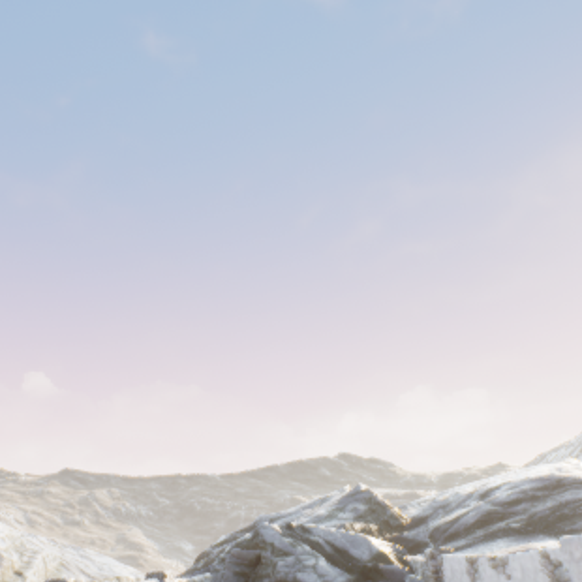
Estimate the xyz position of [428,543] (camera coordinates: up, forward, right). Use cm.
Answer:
(-1164, 2616, 622)

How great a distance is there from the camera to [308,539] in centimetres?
2152

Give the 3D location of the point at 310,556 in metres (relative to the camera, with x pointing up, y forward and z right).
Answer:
(-9.63, 20.44, 0.69)

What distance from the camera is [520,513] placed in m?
26.7

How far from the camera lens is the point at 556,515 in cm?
2603

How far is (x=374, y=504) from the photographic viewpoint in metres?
28.8

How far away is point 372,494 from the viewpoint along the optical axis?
95.5 feet

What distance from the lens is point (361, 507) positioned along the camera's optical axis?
92.1ft

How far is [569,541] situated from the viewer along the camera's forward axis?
12.9 m

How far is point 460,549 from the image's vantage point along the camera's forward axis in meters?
25.0

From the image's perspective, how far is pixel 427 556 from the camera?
1803 centimetres

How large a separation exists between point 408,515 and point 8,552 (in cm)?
2011

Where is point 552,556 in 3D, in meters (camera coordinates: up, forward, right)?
(-6.19, 13.28, 5.99)
